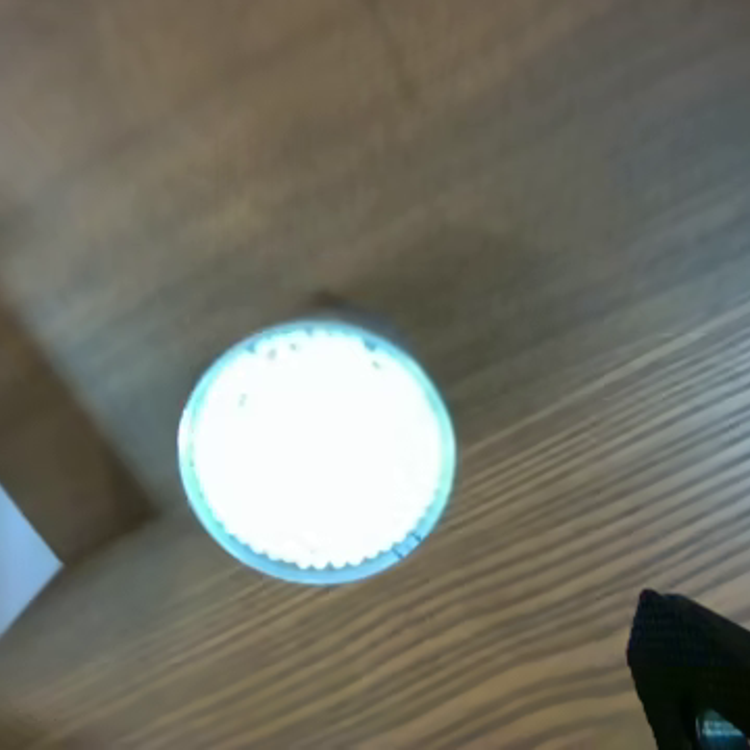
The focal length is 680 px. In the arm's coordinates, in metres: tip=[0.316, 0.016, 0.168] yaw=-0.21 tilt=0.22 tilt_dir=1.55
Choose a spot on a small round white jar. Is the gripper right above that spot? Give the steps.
Small round white jar: at (317, 448)
Spot straight below the gripper: (339, 420)
Error right in the image: about -0.005 m
Error up in the image: about -0.008 m
Image right, in the arm's axes = (cos(yaw), sin(yaw)) = (cos(-0.21), sin(-0.21)) = (0.978, -0.208)
Image up, in the arm's axes = (-sin(yaw), cos(yaw)) = (0.208, 0.978)
Move = error right * image right + error up * image up = -0.005 * (0.978, -0.208) + (-0.008) * (0.208, 0.978) = (-0.007, -0.007) m
Goal = tip + move = (0.316, 0.016) + (-0.007, -0.007) = (0.309, 0.009) m
Distance to move = sqrt((-0.007)^2 + (-0.007)^2) = 0.010 m
Lined up (within 0.02 m)? 0.010 < 0.02, so yes
